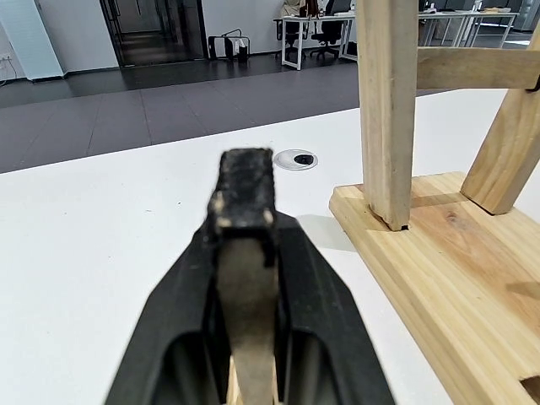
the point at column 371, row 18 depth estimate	14.3 centimeters.
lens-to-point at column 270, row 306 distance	6.3 centimeters.
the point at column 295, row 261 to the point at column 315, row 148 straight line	33.1 centimeters.
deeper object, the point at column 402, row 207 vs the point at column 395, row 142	The point at column 402, row 207.
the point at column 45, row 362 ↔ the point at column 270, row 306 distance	17.6 centimeters.
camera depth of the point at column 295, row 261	6.7 centimeters.
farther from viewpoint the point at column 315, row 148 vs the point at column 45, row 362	The point at column 315, row 148.
